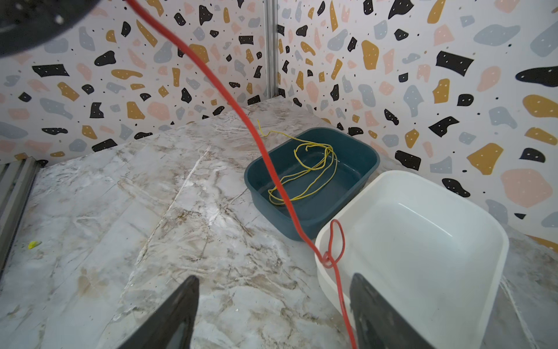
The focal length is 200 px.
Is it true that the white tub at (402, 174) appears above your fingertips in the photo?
yes
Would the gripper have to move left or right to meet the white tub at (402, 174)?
right
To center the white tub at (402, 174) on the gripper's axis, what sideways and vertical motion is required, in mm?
right 222 mm and down 67 mm
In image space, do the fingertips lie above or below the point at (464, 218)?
below
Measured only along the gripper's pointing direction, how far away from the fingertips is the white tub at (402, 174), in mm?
233 mm
